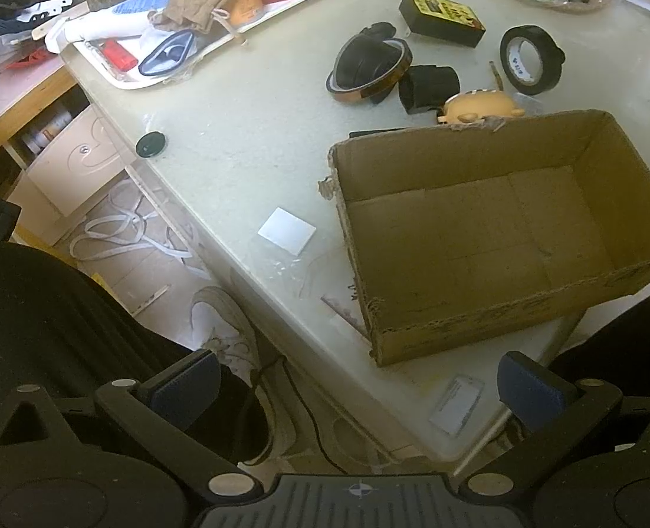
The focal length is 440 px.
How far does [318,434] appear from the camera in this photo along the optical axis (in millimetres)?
683

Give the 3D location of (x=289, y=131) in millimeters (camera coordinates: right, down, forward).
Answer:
(-33, -121, 388)

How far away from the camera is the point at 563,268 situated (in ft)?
1.018

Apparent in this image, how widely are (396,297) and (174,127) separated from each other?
0.270 metres

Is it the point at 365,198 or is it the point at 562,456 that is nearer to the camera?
the point at 562,456

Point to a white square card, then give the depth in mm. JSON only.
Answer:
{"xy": [286, 229], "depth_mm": 343}

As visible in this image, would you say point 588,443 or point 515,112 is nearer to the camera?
point 588,443

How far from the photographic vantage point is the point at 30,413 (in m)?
0.076

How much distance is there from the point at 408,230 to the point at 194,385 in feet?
0.789

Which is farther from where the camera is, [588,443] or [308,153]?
[308,153]

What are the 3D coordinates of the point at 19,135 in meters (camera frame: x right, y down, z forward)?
(-0.593, -0.239, 0.666)

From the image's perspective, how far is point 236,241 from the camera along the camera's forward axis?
0.342m

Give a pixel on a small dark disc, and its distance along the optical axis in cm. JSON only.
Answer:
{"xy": [151, 144], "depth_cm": 38.5}

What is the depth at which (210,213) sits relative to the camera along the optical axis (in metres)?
0.354

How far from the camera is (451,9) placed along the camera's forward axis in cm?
41.6

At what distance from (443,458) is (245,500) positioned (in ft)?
0.792

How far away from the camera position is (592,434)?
0.069 m

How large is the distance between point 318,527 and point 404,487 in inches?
0.62

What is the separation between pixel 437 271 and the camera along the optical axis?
31.5cm
